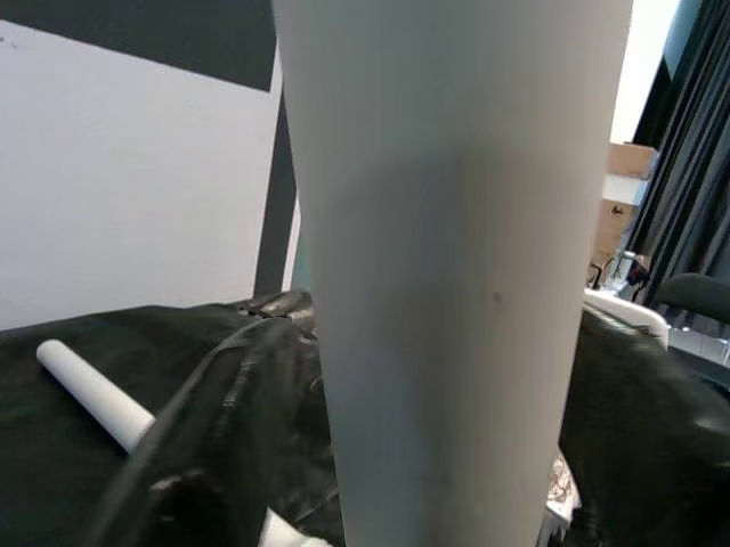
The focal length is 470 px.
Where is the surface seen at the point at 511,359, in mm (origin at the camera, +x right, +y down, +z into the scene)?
(19, 11, 61)

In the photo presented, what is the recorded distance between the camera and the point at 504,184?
55mm

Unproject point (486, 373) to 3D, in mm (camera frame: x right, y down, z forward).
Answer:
(16, 13, 61)

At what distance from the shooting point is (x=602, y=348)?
74 mm

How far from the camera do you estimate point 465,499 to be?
0.07 m

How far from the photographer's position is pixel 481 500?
68 mm

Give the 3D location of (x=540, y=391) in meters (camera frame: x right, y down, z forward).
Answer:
(0.024, 0.016, 0.065)

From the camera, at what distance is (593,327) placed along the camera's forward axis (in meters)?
0.08

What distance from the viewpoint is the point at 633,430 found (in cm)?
6.5

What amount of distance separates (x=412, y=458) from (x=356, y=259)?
1.18 inches

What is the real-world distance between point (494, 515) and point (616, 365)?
0.097ft

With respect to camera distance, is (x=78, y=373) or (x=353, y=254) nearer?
(x=353, y=254)

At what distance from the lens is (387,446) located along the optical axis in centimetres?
6.7

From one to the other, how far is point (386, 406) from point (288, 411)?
27mm

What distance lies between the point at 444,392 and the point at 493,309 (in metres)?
0.01

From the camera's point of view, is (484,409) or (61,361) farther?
(61,361)

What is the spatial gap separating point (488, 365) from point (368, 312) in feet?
0.06

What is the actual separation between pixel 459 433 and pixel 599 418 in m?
0.03

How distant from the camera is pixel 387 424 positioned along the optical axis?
0.07 meters

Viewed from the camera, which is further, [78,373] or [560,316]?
[78,373]

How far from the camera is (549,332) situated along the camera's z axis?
0.205ft
